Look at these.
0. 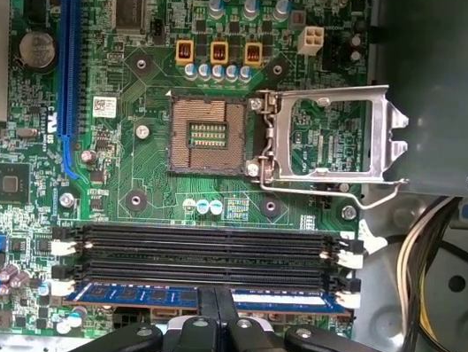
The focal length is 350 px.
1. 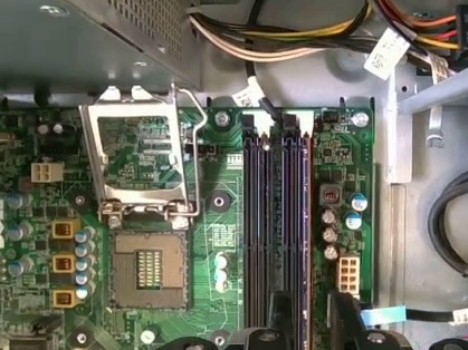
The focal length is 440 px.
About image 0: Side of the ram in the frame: left.
